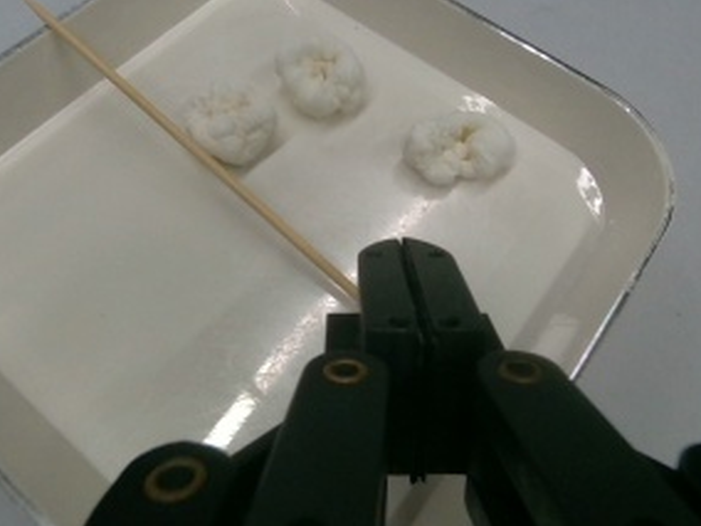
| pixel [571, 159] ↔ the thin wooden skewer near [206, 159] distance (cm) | 9.7 |
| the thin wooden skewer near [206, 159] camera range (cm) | 13.5 |
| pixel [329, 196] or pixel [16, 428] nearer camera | pixel [16, 428] |
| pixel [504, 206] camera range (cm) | 13.9 |
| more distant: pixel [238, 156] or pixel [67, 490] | pixel [238, 156] |
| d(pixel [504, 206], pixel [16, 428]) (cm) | 12.1 |
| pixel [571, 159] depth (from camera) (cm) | 14.5 |
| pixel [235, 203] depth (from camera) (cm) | 13.5 |
